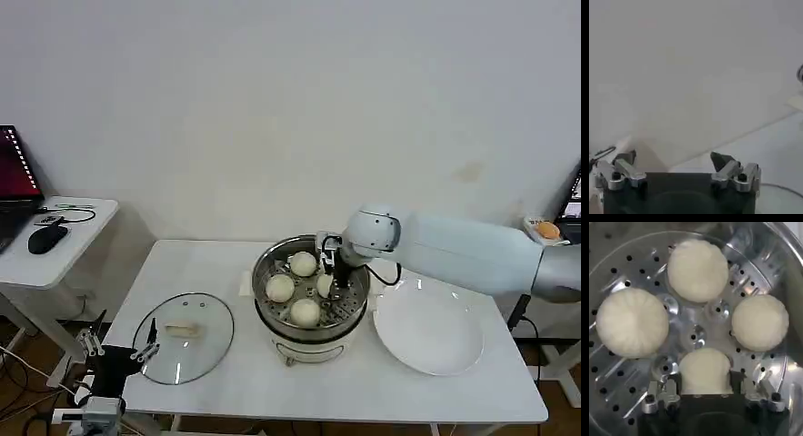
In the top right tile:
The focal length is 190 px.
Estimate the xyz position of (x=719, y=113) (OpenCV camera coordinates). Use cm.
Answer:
(8.3, 2.2, 73.2)

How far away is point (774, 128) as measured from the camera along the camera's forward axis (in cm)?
70.6

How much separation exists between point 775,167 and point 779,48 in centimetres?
37.5

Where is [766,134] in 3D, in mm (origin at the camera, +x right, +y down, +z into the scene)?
(235, 92, 696)

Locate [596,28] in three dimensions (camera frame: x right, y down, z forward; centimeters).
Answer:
(-35.0, -28.1, 63.2)

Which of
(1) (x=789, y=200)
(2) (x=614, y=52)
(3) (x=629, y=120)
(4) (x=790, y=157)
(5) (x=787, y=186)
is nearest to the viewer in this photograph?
(1) (x=789, y=200)

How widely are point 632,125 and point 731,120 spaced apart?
1.255ft

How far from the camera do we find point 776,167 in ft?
1.77

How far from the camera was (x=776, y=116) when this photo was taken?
0.74m

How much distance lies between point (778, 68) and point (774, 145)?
10.02 inches

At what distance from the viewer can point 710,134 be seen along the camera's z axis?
75.7 centimetres

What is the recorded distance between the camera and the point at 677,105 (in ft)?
2.37

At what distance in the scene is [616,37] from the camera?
25.30 inches

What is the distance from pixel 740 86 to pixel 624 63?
1.397 ft

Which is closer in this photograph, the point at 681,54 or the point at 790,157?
the point at 790,157

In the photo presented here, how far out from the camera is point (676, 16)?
630 millimetres

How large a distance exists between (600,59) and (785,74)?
64.8cm

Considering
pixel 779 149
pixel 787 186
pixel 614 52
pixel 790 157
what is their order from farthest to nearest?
pixel 614 52, pixel 779 149, pixel 790 157, pixel 787 186

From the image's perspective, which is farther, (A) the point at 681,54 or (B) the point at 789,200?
(A) the point at 681,54

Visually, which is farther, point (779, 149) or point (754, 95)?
point (754, 95)

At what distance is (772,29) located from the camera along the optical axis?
650 mm

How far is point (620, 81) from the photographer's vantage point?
2.258ft
